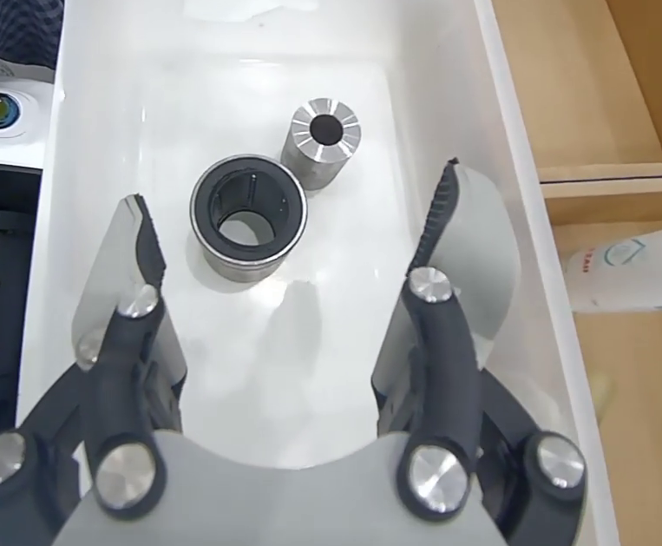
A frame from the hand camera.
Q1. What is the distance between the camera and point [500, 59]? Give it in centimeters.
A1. Its depth is about 18.3 centimeters.

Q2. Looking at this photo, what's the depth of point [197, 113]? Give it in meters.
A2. I'd estimate 0.244 meters.

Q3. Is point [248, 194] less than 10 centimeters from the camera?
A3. No.

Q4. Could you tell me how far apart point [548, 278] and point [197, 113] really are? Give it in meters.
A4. approx 0.213 meters

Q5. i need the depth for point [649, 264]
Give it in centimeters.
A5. That's 20.4 centimeters.

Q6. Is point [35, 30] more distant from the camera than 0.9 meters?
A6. No.

